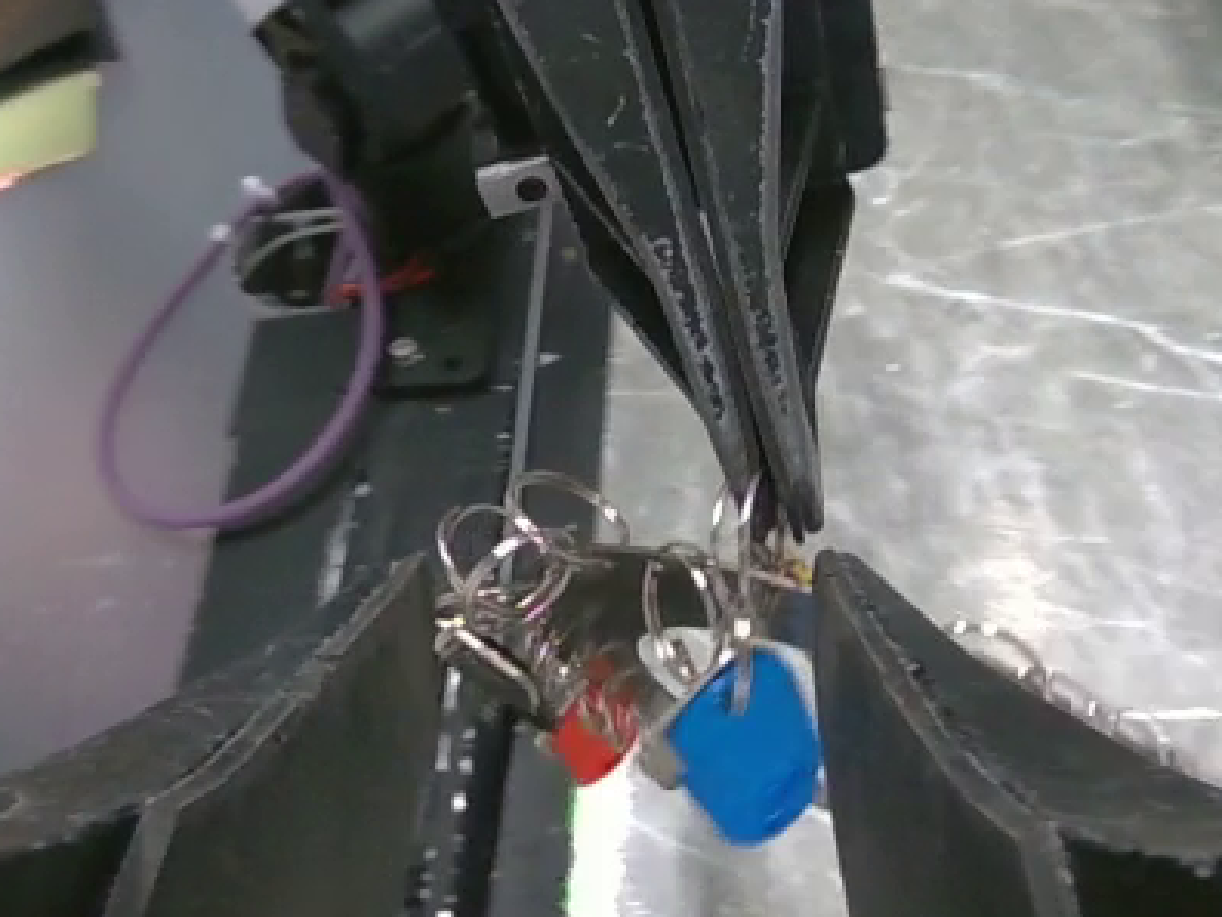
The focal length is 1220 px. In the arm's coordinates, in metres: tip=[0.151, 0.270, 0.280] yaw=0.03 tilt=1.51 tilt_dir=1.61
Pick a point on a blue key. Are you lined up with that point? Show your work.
Blue key: at (751, 764)
Where the gripper would land if it went straight down: (662, 706)
Offset right in the image ≈ 0.012 m
Offset up in the image ≈ -0.006 m
Image right, in the arm's axes = (cos(yaw), sin(yaw)) = (cos(0.03), sin(0.03)) = (1.000, 0.030)
Image up, in the arm's axes = (-sin(yaw), cos(yaw)) = (-0.030, 1.000)
Move = offset right × image right + offset up × image up = 0.012 × (1.000, 0.030) + (-0.006) × (-0.030, 1.000) = (0.012, -0.006) m
Target = tip + move = (0.151, 0.270) + (0.012, -0.006) = (0.163, 0.264) m
Distance to move = √(0.012² + (-0.006)²) = 0.013 m
Lined up (within 0.02 m)? 0.013 < 0.02, so yes
